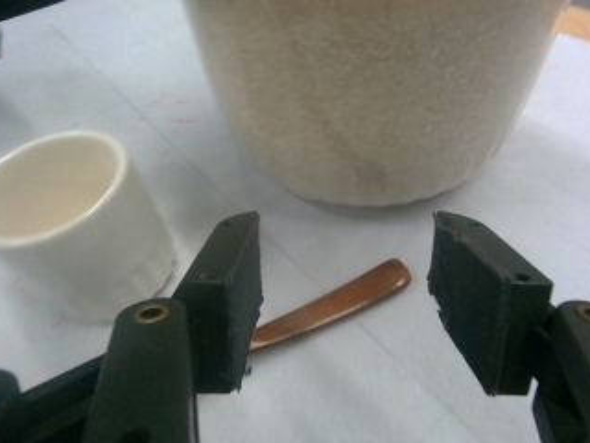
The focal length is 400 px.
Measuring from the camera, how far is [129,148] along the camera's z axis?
0.282m

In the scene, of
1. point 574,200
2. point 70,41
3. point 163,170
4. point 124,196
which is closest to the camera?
point 124,196

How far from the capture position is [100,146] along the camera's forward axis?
0.178 meters

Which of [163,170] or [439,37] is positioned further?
[163,170]

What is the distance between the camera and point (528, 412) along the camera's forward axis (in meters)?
0.151

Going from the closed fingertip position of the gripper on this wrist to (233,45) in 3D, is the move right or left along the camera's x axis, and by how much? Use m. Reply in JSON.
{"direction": "left", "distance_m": 0.037}

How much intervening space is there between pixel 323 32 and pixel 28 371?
0.630 ft

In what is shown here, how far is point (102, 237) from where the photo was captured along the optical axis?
0.156m

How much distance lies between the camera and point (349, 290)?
186 mm

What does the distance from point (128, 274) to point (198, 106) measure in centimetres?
16.9

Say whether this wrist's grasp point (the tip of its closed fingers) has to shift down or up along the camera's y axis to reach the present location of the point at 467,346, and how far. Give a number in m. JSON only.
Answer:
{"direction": "down", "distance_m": 0.020}

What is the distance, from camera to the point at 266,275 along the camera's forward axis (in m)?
0.203

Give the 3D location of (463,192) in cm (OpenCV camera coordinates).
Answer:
(9.5, -1.6, 22.2)

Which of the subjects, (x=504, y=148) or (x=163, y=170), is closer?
(x=504, y=148)

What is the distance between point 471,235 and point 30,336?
20.6 cm

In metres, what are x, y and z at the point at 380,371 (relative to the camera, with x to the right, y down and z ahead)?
(0.036, 0.063, 0.167)

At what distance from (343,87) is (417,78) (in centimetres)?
2.6

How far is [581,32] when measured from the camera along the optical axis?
0.349 meters

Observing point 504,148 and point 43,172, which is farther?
point 504,148

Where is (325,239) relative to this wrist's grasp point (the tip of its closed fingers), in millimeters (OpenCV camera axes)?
(3, 3, 102)

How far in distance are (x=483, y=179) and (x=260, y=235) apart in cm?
13.2

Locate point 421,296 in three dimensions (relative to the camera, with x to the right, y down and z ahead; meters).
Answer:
(0.060, 0.035, 0.186)

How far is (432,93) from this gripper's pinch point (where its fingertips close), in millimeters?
74

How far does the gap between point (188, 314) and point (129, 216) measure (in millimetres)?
104

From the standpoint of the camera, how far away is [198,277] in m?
0.075

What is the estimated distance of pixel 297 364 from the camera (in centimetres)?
17.3

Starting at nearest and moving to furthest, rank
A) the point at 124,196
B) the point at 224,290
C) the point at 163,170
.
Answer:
the point at 224,290 → the point at 124,196 → the point at 163,170
